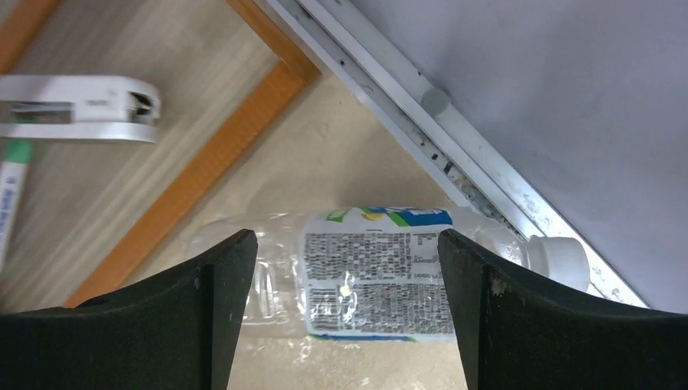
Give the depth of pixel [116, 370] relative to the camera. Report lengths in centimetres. 6.2 centimetres.
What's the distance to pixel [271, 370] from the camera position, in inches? 9.5 inches.
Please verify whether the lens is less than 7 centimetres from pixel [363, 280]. No.
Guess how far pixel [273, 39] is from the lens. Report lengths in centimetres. 19.6 centimetres.
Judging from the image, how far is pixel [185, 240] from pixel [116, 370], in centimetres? 20.0 centimetres.
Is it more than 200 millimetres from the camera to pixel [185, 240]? Yes.
